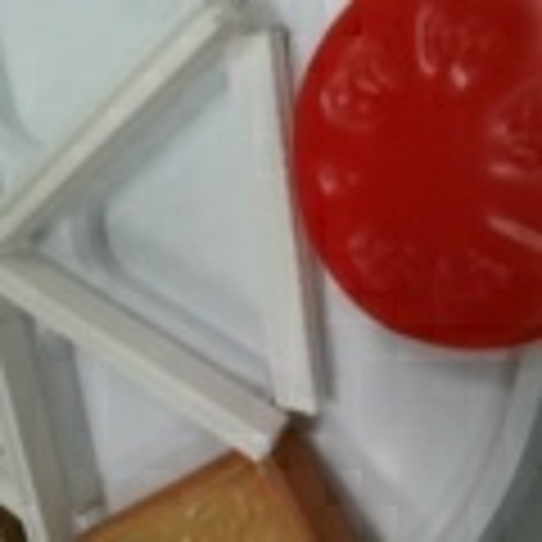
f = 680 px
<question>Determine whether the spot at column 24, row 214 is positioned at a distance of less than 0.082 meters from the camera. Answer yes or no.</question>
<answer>no</answer>
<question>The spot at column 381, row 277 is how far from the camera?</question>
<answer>Its depth is about 13.2 centimeters.</answer>
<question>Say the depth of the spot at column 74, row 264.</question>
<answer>The depth is 16.8 centimeters.</answer>
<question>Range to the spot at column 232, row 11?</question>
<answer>12.5 centimeters.</answer>
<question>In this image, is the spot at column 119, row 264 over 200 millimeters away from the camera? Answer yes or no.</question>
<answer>no</answer>
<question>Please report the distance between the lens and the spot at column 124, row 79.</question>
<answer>Maybe 13.4 centimeters.</answer>
